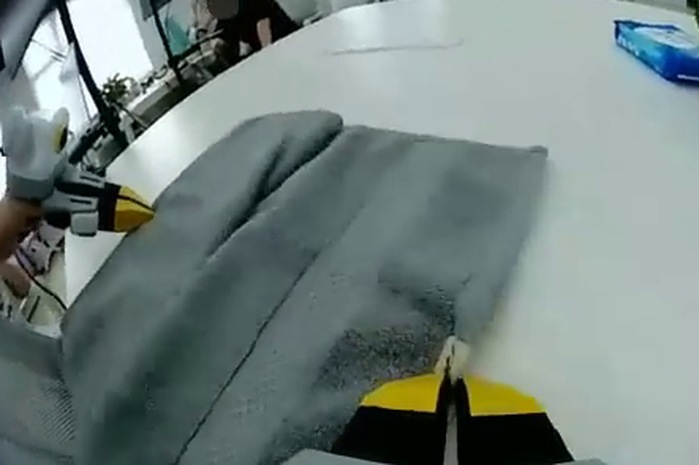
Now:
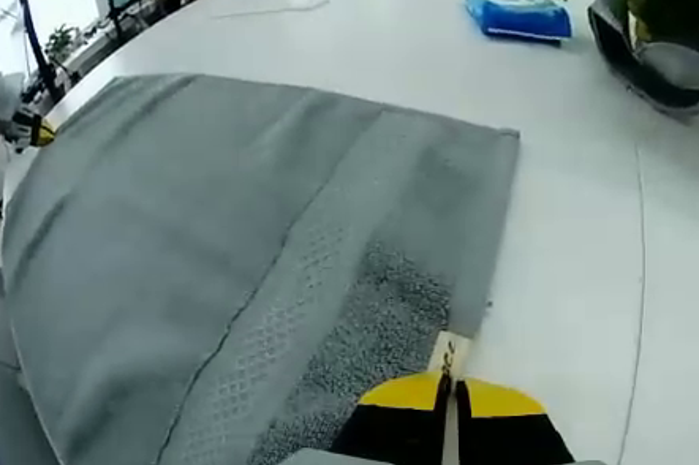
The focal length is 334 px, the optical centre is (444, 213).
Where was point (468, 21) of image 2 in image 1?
[636, 64]
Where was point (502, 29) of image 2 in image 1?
[686, 75]
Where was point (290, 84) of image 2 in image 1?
[526, 140]
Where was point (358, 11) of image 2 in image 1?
[516, 51]
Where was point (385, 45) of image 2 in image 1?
[593, 93]
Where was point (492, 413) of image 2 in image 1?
on the gripper
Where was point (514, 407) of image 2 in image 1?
on the gripper
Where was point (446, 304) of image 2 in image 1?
moved
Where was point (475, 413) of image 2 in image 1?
on the gripper
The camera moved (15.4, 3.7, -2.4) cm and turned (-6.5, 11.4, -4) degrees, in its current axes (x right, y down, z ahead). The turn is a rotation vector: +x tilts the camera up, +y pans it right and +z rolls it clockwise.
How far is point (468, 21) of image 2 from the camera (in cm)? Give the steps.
In image 1: (636, 64)
Lens distortion: too large to triangulate
Depth by eye ≈ 37.4 cm
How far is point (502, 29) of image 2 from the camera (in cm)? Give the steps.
In image 1: (686, 75)
Lens distortion: too large to triangulate
Depth by eye ≈ 33.0 cm
